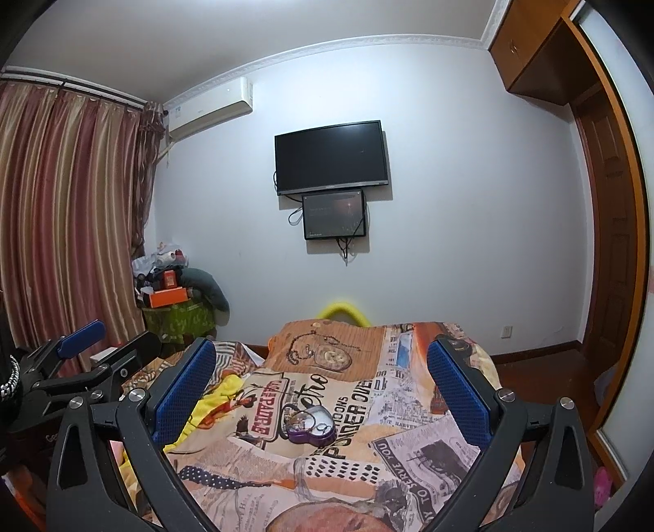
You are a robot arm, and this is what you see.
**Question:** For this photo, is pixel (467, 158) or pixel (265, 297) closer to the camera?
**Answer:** pixel (467, 158)

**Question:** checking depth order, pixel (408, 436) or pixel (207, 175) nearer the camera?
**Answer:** pixel (408, 436)

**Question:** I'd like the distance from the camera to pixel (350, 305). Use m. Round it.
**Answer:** 1.7

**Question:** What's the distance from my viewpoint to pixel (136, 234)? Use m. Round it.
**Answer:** 1.8

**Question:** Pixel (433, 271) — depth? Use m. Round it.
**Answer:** 1.5

